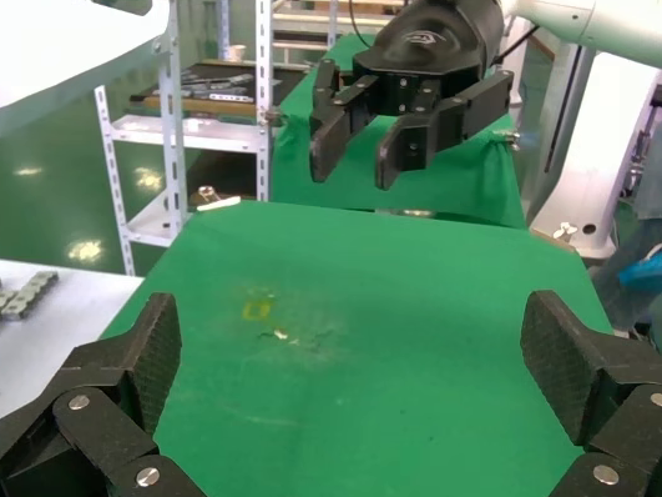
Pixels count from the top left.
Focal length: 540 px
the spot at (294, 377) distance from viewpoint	22 inches
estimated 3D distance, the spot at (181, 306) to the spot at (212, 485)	10 inches
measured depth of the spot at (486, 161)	53 inches
